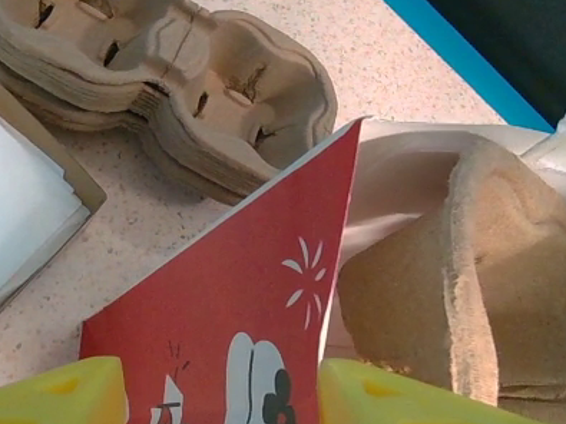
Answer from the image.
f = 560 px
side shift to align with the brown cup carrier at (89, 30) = 8.2 cm to the left.
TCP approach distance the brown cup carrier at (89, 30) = 28.0 cm.
